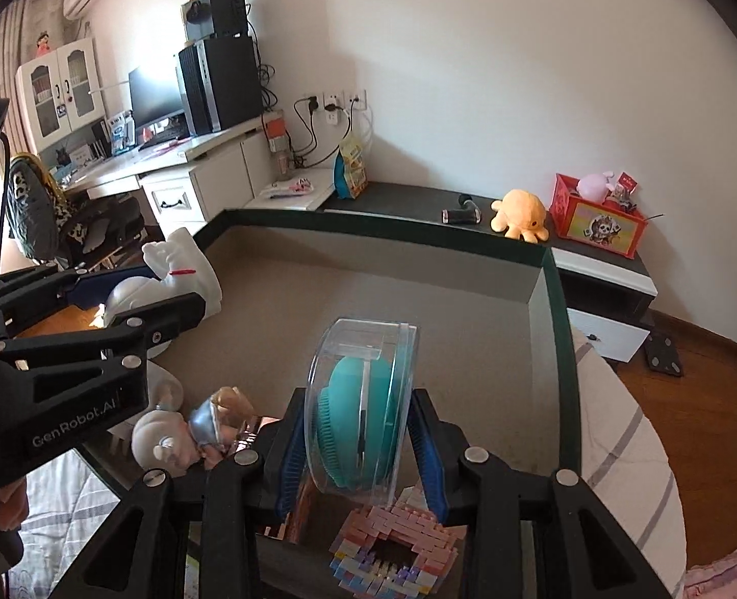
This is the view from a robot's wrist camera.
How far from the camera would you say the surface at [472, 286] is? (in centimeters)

23.8 cm

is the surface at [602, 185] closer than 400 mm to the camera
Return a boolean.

false

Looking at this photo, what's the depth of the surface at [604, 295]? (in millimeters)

819 mm

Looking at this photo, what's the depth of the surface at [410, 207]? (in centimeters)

103.3 cm

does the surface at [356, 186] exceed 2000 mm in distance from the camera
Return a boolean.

false

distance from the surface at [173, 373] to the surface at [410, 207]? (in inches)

37.9 in

